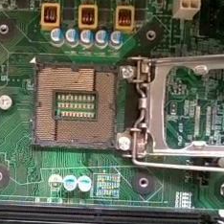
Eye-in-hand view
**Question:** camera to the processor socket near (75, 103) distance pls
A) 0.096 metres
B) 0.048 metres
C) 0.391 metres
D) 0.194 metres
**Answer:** D)

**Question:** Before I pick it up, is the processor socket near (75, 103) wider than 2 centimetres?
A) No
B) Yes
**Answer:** B)

